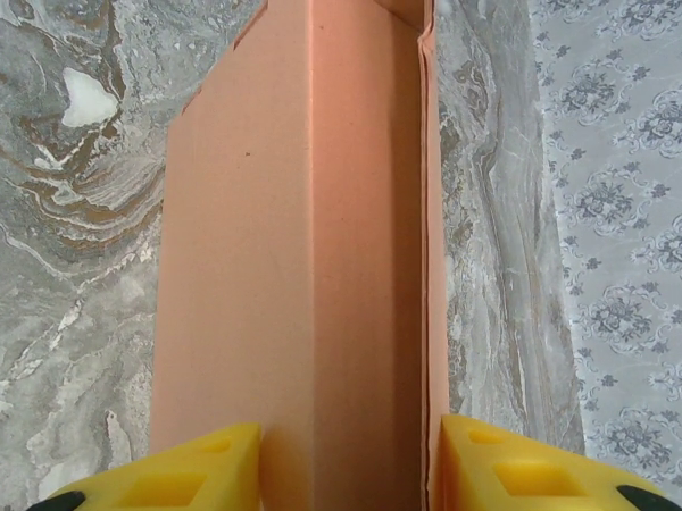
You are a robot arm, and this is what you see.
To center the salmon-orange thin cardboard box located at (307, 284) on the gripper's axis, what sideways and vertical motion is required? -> 8 mm left, 32 mm up
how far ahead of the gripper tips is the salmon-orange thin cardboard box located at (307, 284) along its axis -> 9 mm
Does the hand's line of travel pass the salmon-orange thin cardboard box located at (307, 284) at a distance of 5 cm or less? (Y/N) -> Y
